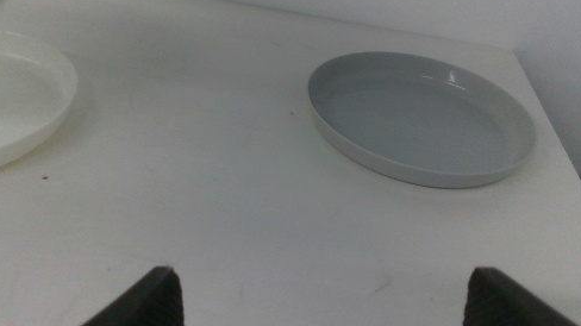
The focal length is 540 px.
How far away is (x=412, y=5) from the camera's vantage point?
595 mm

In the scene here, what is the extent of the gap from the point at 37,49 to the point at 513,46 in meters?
0.489

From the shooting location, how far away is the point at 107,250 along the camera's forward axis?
0.954 ft

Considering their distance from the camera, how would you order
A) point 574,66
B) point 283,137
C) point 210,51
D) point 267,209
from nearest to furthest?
point 267,209
point 283,137
point 210,51
point 574,66

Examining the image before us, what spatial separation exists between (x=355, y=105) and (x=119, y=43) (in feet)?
0.726

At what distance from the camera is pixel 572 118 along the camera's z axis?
0.646 m

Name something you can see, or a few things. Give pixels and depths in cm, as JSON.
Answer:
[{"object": "light grey bowl", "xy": [424, 118], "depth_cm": 45.1}]

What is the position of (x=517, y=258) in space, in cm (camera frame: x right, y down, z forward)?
(13.8, 5.8, 32.9)

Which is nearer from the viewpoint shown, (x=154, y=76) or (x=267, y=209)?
(x=267, y=209)

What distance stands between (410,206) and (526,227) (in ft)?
0.252

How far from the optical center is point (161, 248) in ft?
0.976

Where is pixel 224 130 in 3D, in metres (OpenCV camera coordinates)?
(-0.049, -0.024, 0.400)

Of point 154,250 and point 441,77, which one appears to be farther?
point 441,77

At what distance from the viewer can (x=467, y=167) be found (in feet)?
1.314

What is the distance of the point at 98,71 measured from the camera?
44.3 cm

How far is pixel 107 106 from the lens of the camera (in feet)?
1.328

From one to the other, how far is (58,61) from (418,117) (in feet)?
0.965

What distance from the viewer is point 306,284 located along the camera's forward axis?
0.290 m
